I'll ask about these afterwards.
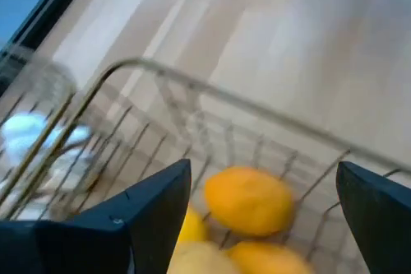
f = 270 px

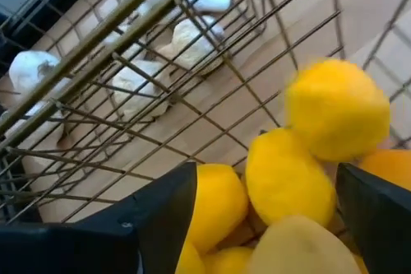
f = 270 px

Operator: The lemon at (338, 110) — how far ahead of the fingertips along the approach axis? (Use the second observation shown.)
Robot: 0.038 metres along the approach axis.
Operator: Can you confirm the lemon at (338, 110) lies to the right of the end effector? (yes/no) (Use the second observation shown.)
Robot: Yes.
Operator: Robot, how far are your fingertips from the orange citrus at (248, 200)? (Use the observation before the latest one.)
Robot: I'd put it at 0.112 metres.
